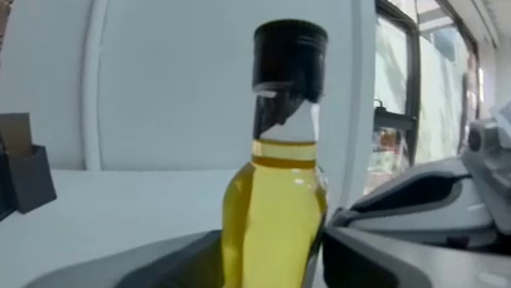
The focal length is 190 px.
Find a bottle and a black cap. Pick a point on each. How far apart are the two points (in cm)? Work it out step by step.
Bottle: pixel (275, 200), depth ≈ 9.2 cm
Black cap: pixel (289, 48), depth ≈ 8.5 cm
Difference in the image plane ≈ 7.5 cm
Depth difference = 9.2 - 8.5 = 0.7 cm
Total distance = √(difference in the image plane² + depth difference²) = √(7.5² + 0.7²) = 7.5 cm
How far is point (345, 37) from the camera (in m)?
0.648
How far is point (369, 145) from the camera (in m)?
0.704
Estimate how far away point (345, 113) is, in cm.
69.0
